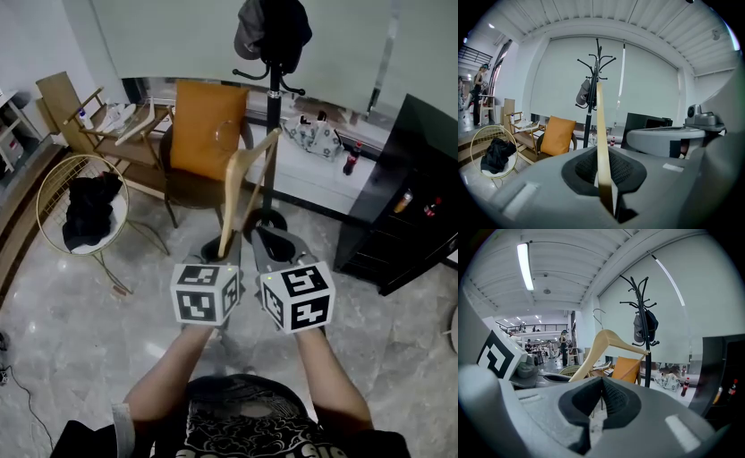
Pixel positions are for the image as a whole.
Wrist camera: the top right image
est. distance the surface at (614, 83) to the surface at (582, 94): 68.6 cm
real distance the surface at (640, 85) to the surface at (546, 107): 178.9 cm
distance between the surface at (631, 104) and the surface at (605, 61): 90.6 cm
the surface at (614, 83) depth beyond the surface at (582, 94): 44.9 cm
